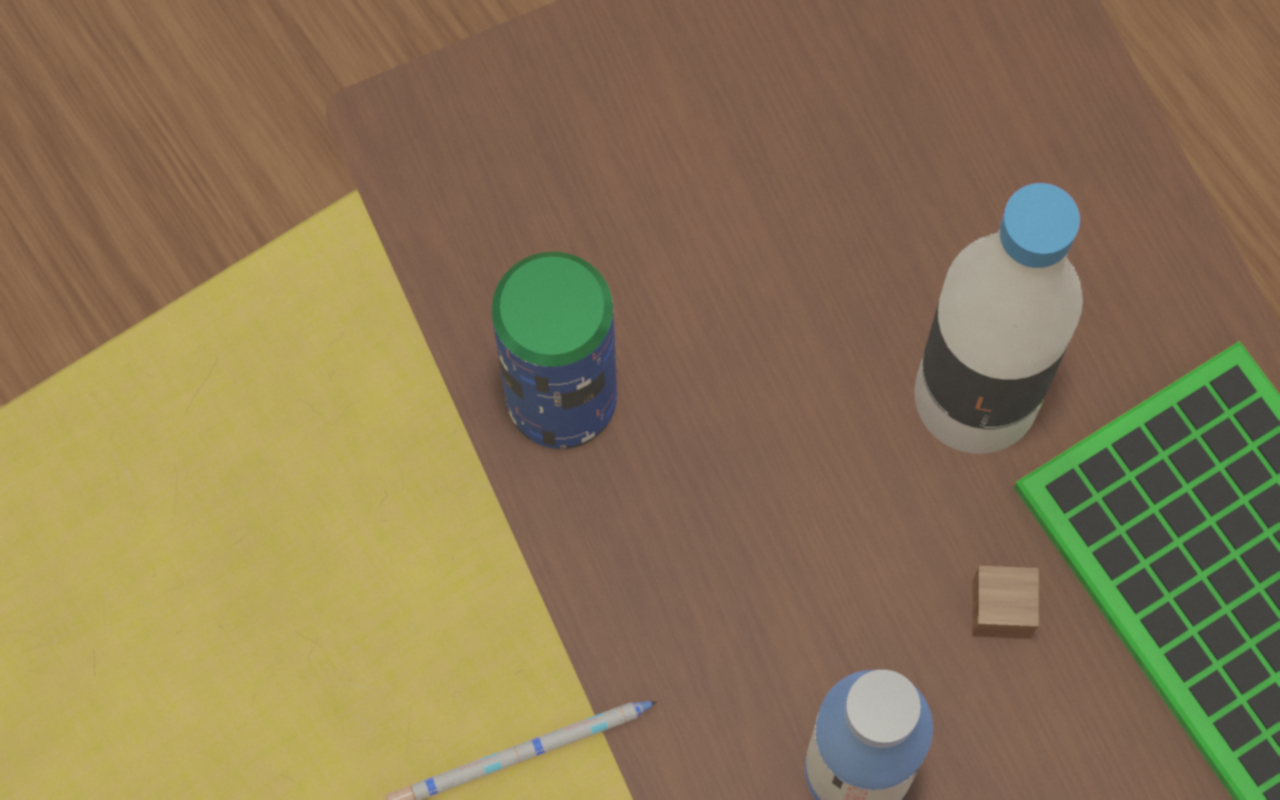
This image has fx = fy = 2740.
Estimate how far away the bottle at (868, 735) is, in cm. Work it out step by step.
Real size ≈ 5.0 cm
Endpoints: (812, 735), (931, 735)
Size in the image = 931 - 812 = 119 px
Depth = focal length · real size / size in the image = 2740 · 5.0 / 119 = 115.1 cm
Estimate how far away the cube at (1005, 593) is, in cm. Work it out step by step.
Real size ≈ 3.2 cm
Endpoints: (1005, 567), (1005, 637)
Size in the image = 637 - 567 = 70 px
Depth = focal length · real size / size in the image = 2740 · 3.2 / 70 = 125.3 cm
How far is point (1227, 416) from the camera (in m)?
1.29
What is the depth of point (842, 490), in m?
1.30
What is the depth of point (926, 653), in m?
1.28
